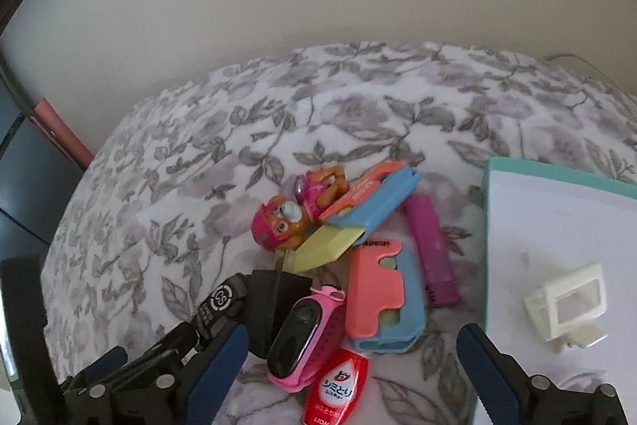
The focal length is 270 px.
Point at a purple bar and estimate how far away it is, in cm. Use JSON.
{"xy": [432, 255], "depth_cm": 17.3}
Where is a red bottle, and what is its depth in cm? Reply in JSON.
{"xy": [337, 394], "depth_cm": 14.0}
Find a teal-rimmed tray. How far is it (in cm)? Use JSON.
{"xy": [513, 253], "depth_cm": 16.6}
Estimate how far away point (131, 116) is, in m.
0.48
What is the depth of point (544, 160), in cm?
19.2
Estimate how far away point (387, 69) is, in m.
0.29
